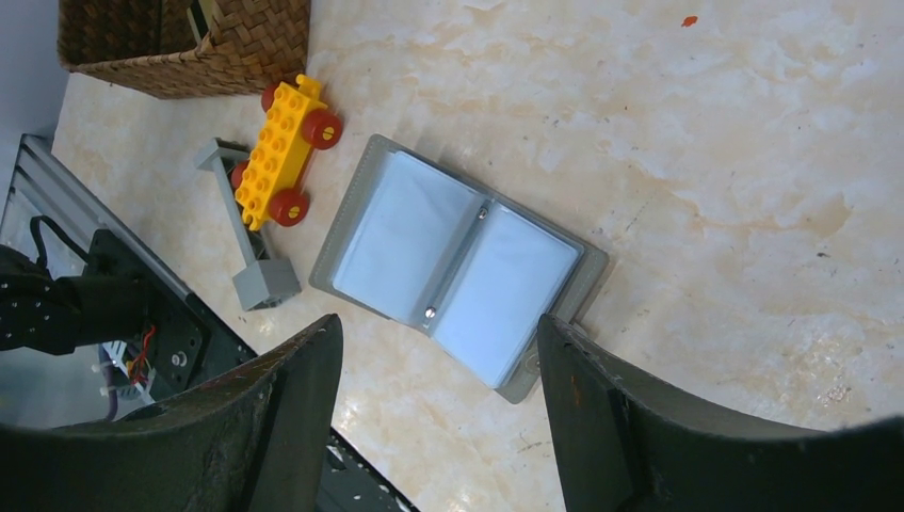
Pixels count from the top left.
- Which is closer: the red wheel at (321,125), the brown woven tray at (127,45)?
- The red wheel
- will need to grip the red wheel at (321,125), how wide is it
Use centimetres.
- Approximately 2.7 centimetres
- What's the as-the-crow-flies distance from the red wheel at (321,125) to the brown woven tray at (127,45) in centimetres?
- Approximately 25.1 centimetres
